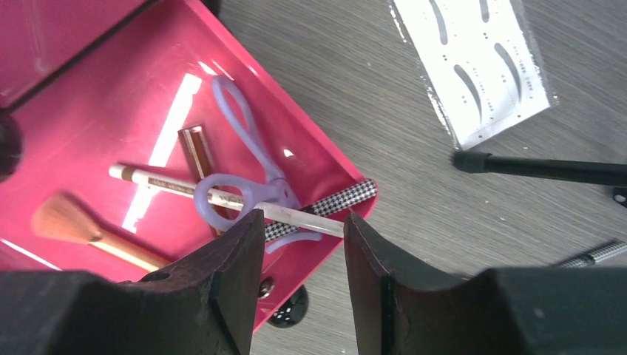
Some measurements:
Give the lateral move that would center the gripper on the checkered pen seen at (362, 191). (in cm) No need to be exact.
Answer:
3 cm to the right.
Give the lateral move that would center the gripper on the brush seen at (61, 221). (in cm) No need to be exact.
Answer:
13 cm to the left.
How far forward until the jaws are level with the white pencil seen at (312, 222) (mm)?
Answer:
8 mm.
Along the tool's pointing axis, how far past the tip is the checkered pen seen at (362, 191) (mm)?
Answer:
25 mm.
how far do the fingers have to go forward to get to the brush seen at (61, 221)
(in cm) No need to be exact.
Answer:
1 cm.
